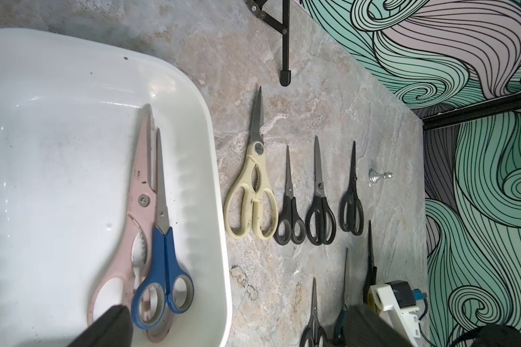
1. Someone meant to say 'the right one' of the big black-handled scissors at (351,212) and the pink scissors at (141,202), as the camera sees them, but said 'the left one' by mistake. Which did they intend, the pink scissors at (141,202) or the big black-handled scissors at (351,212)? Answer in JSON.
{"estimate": "the big black-handled scissors"}
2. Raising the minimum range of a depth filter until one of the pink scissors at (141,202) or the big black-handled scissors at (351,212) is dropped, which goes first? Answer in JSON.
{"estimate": "the pink scissors"}
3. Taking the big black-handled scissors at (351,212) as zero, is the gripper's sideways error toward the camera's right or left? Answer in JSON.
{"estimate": "left"}
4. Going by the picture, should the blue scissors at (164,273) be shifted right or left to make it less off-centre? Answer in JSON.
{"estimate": "right"}
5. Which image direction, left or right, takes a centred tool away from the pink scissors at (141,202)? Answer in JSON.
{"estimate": "right"}
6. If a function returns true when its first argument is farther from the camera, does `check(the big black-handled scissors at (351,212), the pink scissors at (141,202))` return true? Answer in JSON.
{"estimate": "yes"}
